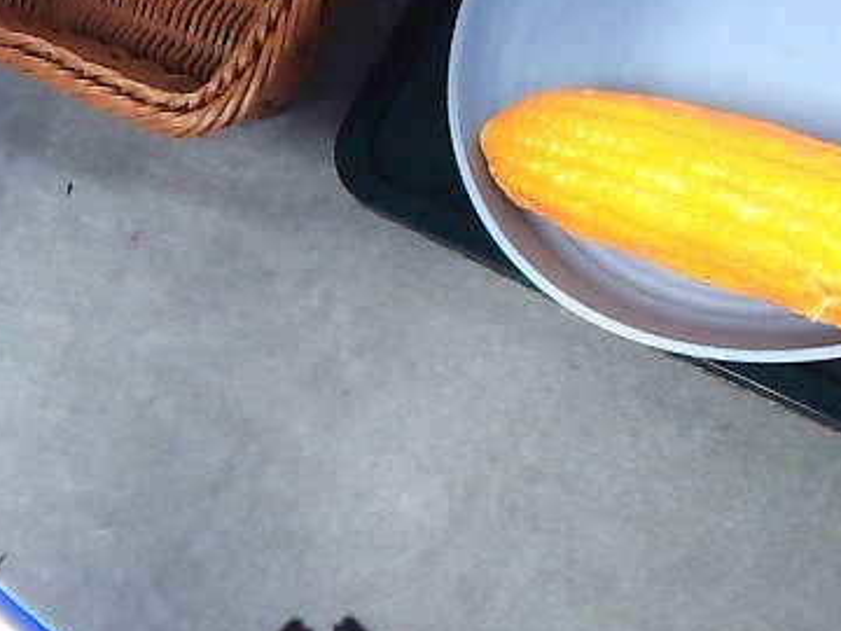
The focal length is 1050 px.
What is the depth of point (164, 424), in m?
0.394
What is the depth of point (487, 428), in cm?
33.9
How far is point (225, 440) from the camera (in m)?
0.380
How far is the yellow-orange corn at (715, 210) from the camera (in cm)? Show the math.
True size: about 4.5 cm
Endpoints: (694, 277), (747, 117)
Size in pixels = sqrt((747 - 694)^2 + (277 - 117)^2) = 169 px
Distance from the camera = focal length * true size / size in pixels = 1050 * 4.5 / 169 = 28.0 cm
